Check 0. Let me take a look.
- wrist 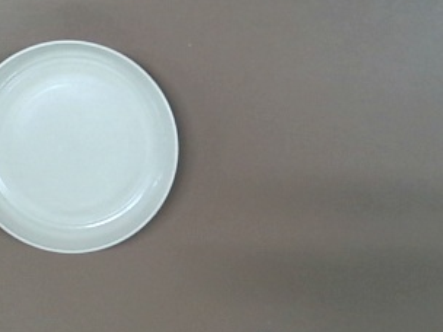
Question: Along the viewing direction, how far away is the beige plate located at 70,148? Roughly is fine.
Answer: 20 in.

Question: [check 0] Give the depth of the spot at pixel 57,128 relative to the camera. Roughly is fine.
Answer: 20 in.

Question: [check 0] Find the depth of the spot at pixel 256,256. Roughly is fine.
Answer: 22 in.

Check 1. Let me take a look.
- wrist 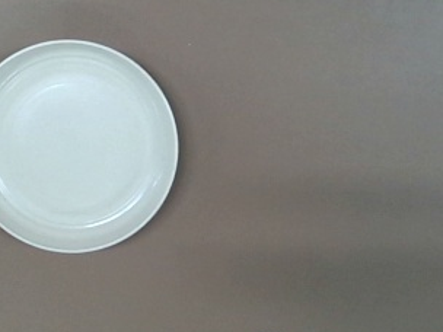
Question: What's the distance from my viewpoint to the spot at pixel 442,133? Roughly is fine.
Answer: 22 in.

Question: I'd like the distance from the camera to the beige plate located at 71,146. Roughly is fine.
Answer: 20 in.

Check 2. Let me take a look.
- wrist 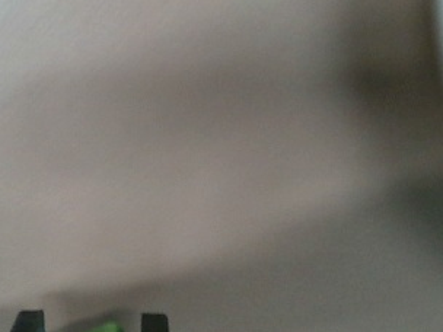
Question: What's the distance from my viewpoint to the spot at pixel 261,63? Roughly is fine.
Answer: 6 in.

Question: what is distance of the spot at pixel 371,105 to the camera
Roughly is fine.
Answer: 7 in.

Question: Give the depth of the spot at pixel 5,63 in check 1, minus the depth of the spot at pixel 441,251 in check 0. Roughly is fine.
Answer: -5 in.

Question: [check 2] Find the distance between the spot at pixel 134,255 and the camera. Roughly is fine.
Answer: 7 in.

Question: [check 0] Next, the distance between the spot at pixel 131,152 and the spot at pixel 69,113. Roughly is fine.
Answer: 3 in.

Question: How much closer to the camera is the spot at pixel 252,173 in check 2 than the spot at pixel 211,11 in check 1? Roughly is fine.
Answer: 14 in.

